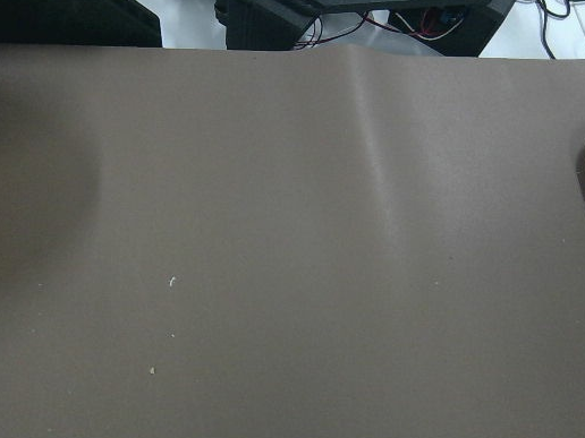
- how far apart the spot at pixel column 141, row 246 and the spot at pixel column 78, row 156
A) 12.1 centimetres B) 8.5 centimetres
- B
- what is distance of the spot at pixel column 141, row 246 to the camera
A) 36.6 centimetres B) 19.0 centimetres
- A
- Along the viewing direction, how far away is the spot at pixel column 421, row 428?
A) 34.6 centimetres B) 16.2 centimetres
- A
- between the spot at pixel column 107, row 65 and the spot at pixel column 272, row 411 which is further from camera
A) the spot at pixel column 272, row 411 B) the spot at pixel column 107, row 65
- B
- The spot at pixel column 78, row 156 closer than 80 centimetres to the lens?
A) No B) Yes
- B
- How far into the scene is the spot at pixel column 160, row 324, counting from the camera?
A) 22.8 centimetres B) 34.6 centimetres C) 15.0 centimetres D) 52.6 centimetres
- B
- How far away does the spot at pixel column 60, row 300 sit from the point where this was shot?
A) 34.3 centimetres B) 18.4 centimetres C) 9.9 centimetres D) 5.3 centimetres
- A
- In the actual world, the spot at pixel column 421, row 428 is how far from the spot at pixel column 160, row 324?
A) 18.4 centimetres B) 10.7 centimetres
- A
